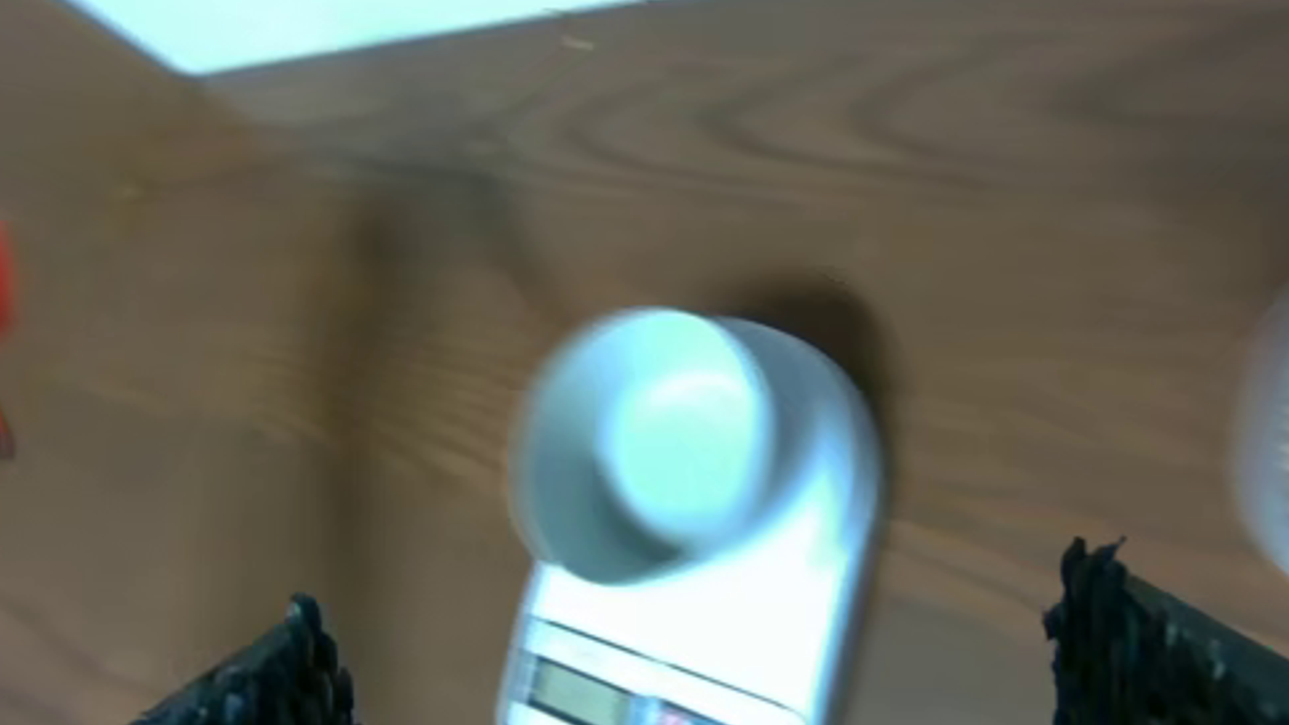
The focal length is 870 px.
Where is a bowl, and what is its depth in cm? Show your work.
Location: (644, 439)
Opposite edges: (644, 309), (644, 577)
Apparent size = 577 - 309 = 268 px
Physical size ≈ 11.5 cm
Distance = focal length × physical size / apparent size = 870 × 11.5 / 268 = 37.3 cm
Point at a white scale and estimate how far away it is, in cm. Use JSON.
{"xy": [668, 681], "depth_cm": 38.1}
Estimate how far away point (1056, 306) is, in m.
0.377
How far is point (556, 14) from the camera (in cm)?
64.1
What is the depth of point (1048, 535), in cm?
34.4
